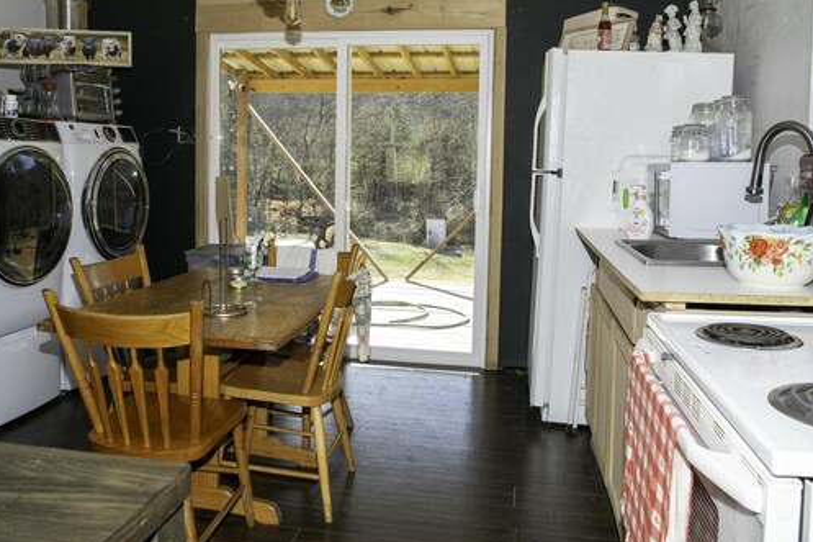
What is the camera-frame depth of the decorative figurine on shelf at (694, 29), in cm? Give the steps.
Opposite edges: (693, 0), (693, 52)
Real size across the line of sight ~ 25.2 cm
Size in pixels = 52 - 0 = 52 px
Focal length ~ 690 px
Distance from the camera = focal length * real size / size in pixels = 690 * 25.2 / 52 = 334.4 cm
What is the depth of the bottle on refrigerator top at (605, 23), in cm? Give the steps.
Opposite edges: (605, 2), (603, 50)
Real size across the line of sight ~ 23.3 cm
Size in pixels = sqrt((605 - 603)**2 + (50 - 2)**2) = 48 px
Distance from the camera = focal length * real size / size in pixels = 690 * 23.3 / 48 = 334.9 cm
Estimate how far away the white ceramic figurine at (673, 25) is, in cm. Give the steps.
Opposite edges: (672, 4), (673, 51)
Real size across the line of sight ~ 23.0 cm
Size in pixels = sqrt((673 - 672)**2 + (51 - 4)**2) = 47 px
Distance from the camera = focal length * real size / size in pixels = 690 * 23.0 / 47 = 337.7 cm
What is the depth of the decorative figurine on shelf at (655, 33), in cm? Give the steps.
Opposite edges: (656, 14), (656, 51)
Real size across the line of sight ~ 17.9 cm
Size in pixels = 51 - 14 = 37 px
Distance from the camera = focal length * real size / size in pixels = 690 * 17.9 / 37 = 333.8 cm
